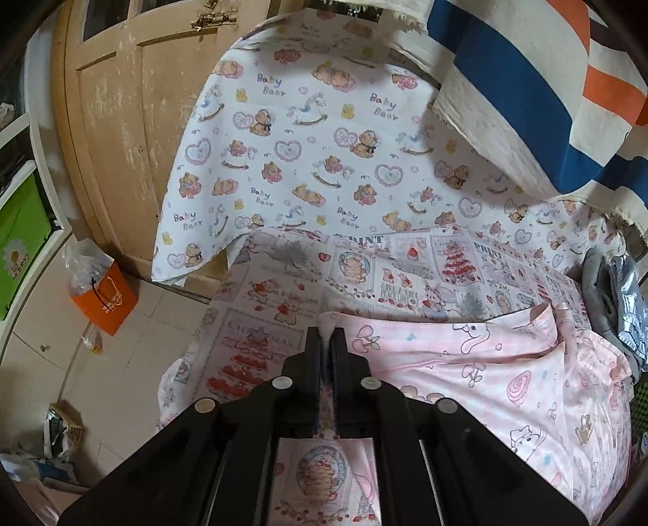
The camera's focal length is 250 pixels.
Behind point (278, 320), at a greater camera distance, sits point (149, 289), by 28.8 in.
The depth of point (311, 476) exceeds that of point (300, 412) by 1.2 in.
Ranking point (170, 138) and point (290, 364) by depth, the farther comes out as point (170, 138).
